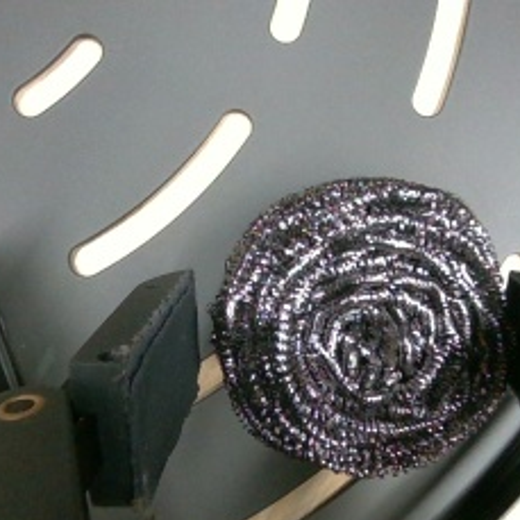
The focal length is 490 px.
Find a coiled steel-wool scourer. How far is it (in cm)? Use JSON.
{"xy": [362, 334], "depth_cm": 7.8}
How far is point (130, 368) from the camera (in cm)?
6.7
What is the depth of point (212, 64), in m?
0.123
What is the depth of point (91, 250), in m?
0.122
